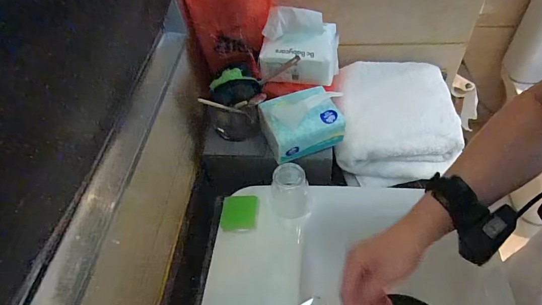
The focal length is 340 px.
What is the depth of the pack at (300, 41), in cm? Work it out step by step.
Edges: (298, 7), (298, 84)
True size ≈ 13.6 cm
Size in the image = 84 − 7 = 77 px
Depth = focal length × true size / size in the image = 340 × 13.6 / 77 = 60.1 cm
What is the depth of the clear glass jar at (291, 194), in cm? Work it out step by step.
Edges: (289, 162), (289, 219)
True size ≈ 9.0 cm
Size in the image = 219 − 162 = 57 px
Depth = focal length × true size / size in the image = 340 × 9.0 / 57 = 53.7 cm
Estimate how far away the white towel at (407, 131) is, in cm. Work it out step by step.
Edges: (334, 147), (463, 147)
True size ≈ 27.0 cm
Size in the image = 463 − 334 = 129 px
Depth = focal length × true size / size in the image = 340 × 27.0 / 129 = 71.2 cm
